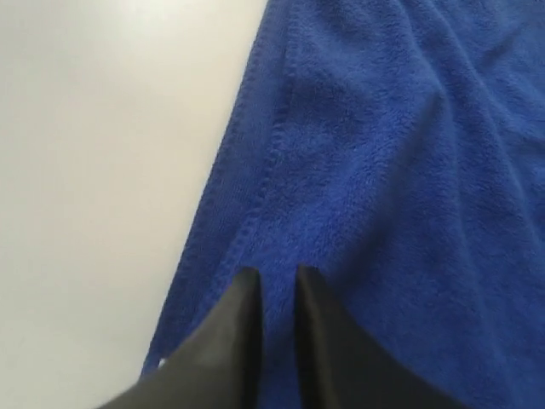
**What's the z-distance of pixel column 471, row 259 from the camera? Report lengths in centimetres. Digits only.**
19.1

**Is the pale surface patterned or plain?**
It looks plain, with no clear pattern.

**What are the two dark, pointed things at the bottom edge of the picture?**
They look like the fingers of the gripper.

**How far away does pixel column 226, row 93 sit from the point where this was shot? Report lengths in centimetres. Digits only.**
21.1

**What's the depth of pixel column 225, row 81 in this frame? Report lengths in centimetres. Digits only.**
21.3

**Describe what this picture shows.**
A blue cloth lies loosely folded on a plain pale surface, with two dark gripper fingers reaching in over it.

